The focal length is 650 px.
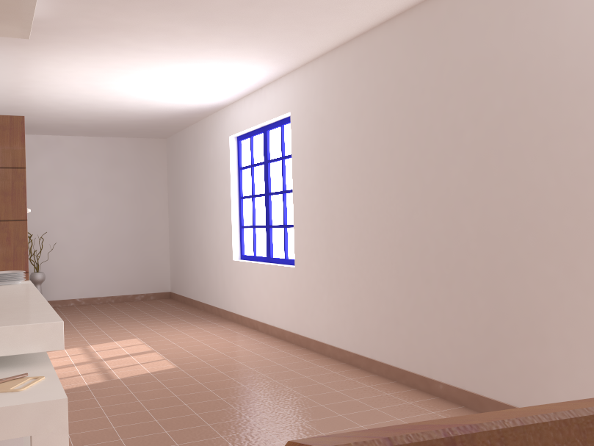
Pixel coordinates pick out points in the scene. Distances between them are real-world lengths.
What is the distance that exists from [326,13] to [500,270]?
6.67 ft

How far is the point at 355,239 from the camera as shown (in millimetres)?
4974

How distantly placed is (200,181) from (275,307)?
2809 millimetres

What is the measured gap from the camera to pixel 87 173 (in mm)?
9780

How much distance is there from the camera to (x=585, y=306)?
9.94ft

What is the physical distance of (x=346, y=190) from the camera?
5088 mm

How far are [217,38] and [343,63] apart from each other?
0.99 metres

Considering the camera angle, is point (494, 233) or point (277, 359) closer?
point (494, 233)

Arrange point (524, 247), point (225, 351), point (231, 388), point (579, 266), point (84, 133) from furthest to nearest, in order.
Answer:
point (84, 133)
point (225, 351)
point (231, 388)
point (524, 247)
point (579, 266)

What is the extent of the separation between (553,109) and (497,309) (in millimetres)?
1122

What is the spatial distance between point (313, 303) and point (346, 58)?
2.08 m

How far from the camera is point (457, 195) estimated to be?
3.86m

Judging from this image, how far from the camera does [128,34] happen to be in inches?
185

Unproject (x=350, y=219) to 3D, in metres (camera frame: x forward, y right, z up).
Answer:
(5.04, 0.42, 0.03)

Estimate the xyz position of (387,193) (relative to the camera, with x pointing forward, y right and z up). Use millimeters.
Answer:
(4553, 634, 206)

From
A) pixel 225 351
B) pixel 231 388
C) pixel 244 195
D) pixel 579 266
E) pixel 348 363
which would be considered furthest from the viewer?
pixel 244 195

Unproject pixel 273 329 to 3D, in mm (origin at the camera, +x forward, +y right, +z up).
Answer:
(6476, -232, -1056)

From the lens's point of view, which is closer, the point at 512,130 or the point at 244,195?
the point at 512,130

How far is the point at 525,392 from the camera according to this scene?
3400 millimetres

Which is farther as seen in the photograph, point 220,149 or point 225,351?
point 220,149

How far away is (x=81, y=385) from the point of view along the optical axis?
15.5ft

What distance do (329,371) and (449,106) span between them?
85.3 inches

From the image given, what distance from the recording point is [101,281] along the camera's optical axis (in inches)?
388
